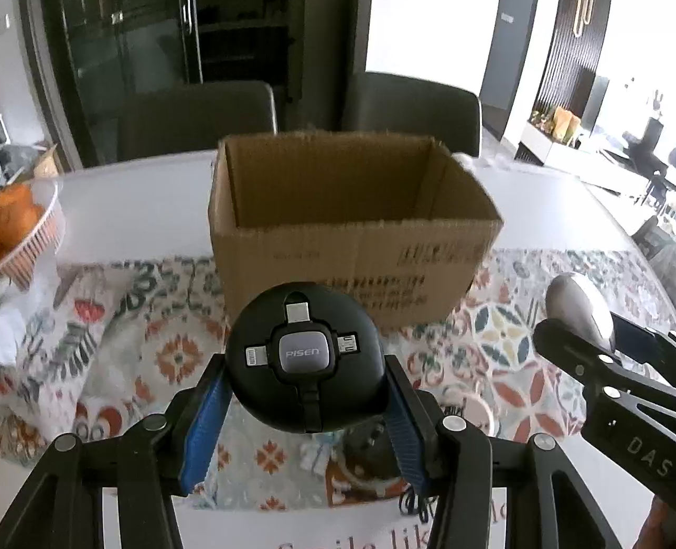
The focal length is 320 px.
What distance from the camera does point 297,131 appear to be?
1612mm

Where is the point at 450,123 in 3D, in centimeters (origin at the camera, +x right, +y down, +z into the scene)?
(30.6, -39.8, 75.5)

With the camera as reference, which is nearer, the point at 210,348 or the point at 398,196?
the point at 210,348

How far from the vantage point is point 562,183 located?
0.665 meters

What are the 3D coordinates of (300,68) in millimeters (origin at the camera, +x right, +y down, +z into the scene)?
(-156, -1012, 1344)

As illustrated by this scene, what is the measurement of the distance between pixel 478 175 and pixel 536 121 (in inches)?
91.15

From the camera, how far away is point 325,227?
8.36 inches

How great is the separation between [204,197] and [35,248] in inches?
10.99

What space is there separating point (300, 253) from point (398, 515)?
0.235 metres

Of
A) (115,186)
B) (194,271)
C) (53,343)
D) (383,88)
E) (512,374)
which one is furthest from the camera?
(383,88)

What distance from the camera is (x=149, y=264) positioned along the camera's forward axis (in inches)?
14.45

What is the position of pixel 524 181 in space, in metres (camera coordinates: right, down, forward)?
(0.429, -0.209, 0.625)

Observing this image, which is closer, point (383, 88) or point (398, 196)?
point (398, 196)

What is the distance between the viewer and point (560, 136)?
6.481 feet

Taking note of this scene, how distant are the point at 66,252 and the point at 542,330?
56.6cm

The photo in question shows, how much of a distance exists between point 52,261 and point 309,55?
4.890ft

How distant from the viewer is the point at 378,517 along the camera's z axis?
0.215 metres

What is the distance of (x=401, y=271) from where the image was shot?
262 millimetres

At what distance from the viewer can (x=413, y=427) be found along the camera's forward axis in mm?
75

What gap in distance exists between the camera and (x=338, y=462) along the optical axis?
246 millimetres

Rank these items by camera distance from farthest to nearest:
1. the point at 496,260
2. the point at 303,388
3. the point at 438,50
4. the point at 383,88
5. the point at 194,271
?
the point at 438,50
the point at 383,88
the point at 496,260
the point at 194,271
the point at 303,388

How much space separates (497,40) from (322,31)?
250.8 centimetres

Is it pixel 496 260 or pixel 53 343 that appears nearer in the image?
pixel 53 343
